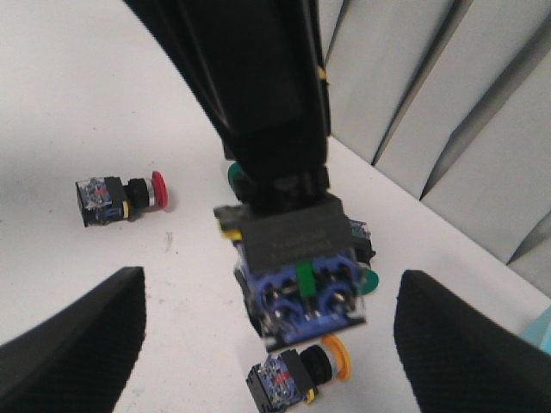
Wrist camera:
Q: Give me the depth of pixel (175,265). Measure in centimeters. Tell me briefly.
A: From where the picture was taken, pixel (175,265) is about 39.1 cm away.
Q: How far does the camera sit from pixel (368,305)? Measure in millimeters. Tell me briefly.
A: Pixel (368,305) lies at roughly 432 mm from the camera.
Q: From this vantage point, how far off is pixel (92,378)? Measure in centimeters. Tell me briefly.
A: The camera sees pixel (92,378) at a depth of 8.4 cm.
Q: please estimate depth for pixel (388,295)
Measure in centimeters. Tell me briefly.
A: Seen from the camera, pixel (388,295) lies at a depth of 44.8 cm.
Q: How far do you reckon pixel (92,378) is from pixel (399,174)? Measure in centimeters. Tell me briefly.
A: The estimated distance from pixel (399,174) to pixel (92,378) is 53.2 cm.
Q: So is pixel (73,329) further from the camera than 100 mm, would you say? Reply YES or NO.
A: NO
